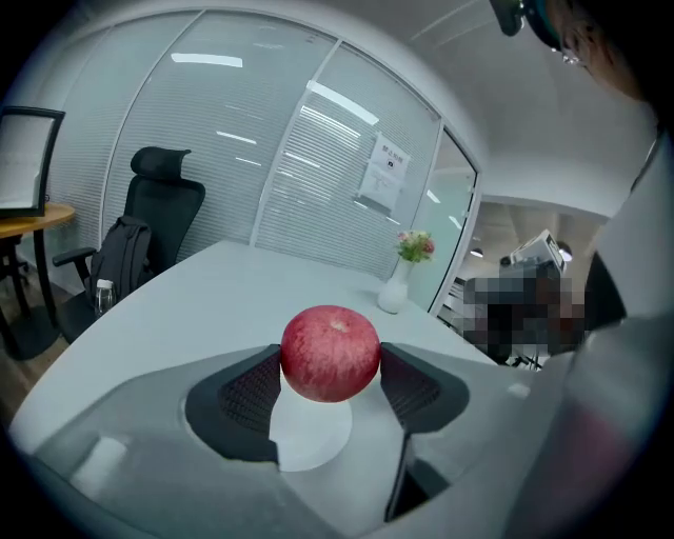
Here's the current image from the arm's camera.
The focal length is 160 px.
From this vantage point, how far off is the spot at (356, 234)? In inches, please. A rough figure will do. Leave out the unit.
43
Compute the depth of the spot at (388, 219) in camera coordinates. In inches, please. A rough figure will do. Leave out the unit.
45
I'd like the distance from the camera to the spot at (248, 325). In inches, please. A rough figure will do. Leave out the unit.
11
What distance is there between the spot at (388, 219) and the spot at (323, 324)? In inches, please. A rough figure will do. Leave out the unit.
47
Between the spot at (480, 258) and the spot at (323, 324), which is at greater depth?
spot at (480, 258)
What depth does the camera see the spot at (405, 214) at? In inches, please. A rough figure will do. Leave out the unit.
47
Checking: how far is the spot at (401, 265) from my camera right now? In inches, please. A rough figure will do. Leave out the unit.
22
